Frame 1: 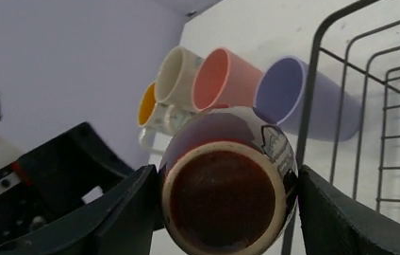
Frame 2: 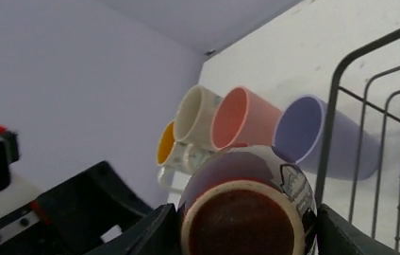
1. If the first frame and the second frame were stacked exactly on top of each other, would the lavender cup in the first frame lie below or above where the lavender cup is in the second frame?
above
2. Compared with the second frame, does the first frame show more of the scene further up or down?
down
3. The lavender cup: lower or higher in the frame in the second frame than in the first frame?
lower
